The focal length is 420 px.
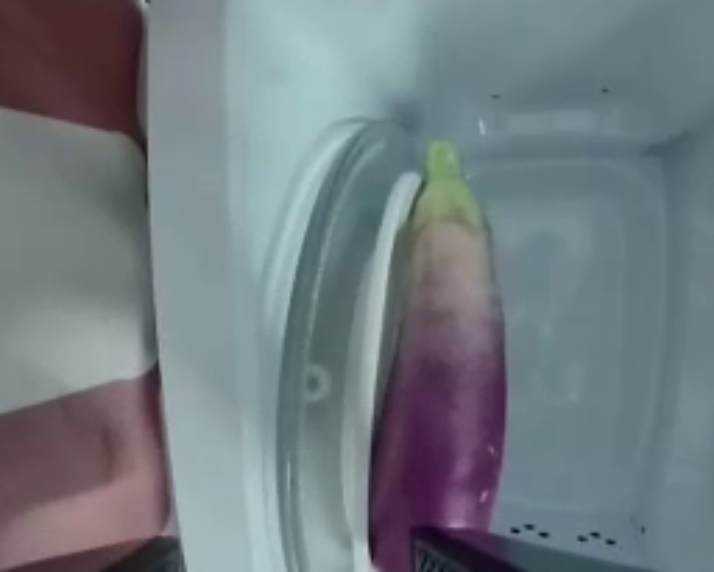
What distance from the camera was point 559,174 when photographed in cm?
29.0

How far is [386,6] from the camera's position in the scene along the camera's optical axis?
0.399ft

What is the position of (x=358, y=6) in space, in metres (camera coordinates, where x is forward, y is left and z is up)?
(0.116, -0.002, 0.084)

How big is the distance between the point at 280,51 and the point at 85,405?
0.371 feet

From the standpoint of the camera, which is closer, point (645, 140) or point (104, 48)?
point (104, 48)

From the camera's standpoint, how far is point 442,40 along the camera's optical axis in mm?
167

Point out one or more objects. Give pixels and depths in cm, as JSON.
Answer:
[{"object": "round plate", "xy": [313, 358], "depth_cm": 12.4}, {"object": "purple eggplant", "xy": [442, 386], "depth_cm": 14.5}]

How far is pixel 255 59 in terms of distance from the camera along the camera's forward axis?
99mm

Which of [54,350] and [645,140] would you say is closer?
[54,350]

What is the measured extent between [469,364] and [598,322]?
20.1 cm

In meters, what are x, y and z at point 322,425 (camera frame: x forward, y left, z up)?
(0.129, 0.011, -0.045)

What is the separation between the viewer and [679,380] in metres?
0.258

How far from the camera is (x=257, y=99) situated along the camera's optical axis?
100 millimetres

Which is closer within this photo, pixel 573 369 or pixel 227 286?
pixel 227 286

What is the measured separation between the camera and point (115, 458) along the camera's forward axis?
0.107m

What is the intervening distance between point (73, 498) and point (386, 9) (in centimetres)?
17.4

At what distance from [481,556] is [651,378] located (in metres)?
0.280

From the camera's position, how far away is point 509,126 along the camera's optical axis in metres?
0.264
